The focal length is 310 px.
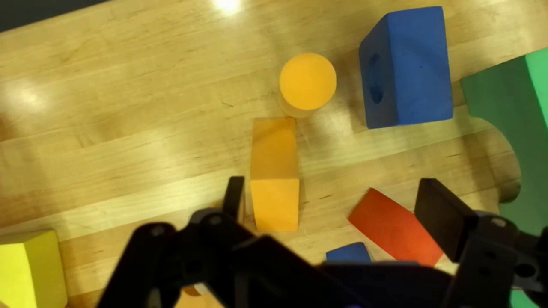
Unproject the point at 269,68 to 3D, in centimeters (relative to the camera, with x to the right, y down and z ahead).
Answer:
(-0.5, -7.8, 28.3)

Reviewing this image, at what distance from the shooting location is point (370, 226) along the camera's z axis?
0.256 metres

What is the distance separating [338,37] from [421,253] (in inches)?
7.63

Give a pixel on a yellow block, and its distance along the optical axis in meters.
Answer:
(32, 270), 0.258 meters

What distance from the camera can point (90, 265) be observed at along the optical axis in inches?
11.59

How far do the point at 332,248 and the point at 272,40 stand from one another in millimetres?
196

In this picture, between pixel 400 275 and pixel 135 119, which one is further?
pixel 135 119

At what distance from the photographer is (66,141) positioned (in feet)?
0.956

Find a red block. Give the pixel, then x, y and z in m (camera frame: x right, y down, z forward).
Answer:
(391, 227), at (0.092, 0.058, 0.247)

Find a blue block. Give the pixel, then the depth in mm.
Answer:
(421,69), 205 mm

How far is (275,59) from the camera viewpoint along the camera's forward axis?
0.283m

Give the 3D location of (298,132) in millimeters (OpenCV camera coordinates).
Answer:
(22, -20, 283)

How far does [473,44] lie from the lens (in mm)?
276

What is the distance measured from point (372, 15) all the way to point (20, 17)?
324 mm

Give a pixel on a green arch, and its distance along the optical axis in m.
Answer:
(509, 111), 0.229 m

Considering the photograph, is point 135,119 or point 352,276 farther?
point 135,119

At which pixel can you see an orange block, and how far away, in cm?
(275,188), 24.1 cm

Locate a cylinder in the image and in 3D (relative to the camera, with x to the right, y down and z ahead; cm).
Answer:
[308, 83], at (2.3, -4.7, 20.8)

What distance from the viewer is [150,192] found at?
29.0 cm

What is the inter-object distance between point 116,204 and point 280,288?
26.0cm

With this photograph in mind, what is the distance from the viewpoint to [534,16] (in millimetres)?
274

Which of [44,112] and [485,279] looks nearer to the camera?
[485,279]

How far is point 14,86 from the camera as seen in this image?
0.959 ft
